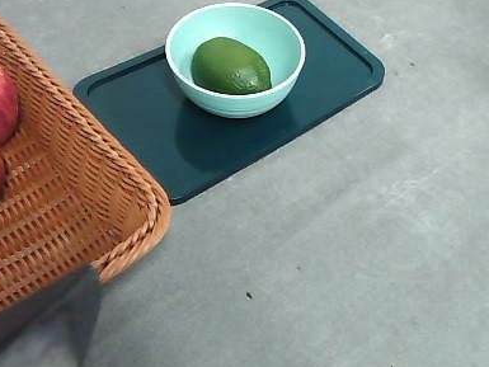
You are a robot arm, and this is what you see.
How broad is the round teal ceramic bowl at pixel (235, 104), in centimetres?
roughly 11.8 cm
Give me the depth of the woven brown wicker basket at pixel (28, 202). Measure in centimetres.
That's 43.9 cm.
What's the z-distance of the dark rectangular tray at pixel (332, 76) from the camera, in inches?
Maybe 22.4 in.
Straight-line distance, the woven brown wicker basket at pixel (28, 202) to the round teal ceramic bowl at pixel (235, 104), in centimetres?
Around 17.4 cm, point to point.
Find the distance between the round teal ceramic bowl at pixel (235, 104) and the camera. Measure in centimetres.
Maybe 48.2 cm.
